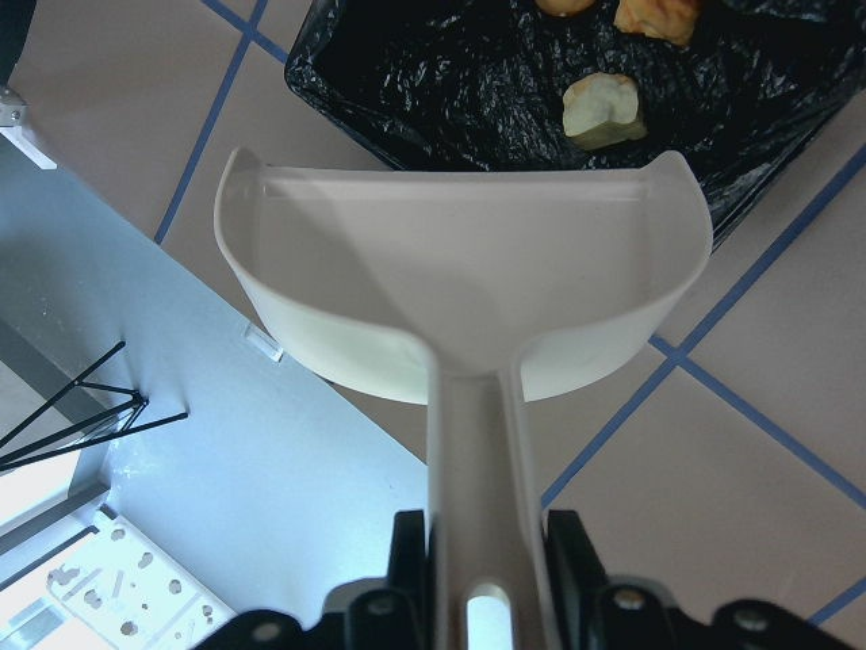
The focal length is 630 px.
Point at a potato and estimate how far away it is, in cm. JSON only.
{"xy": [602, 102], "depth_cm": 45.8}
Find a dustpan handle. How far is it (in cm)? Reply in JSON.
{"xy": [485, 534], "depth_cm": 14.7}
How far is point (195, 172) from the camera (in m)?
0.621
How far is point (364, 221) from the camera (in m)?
0.249
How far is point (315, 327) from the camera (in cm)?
18.6
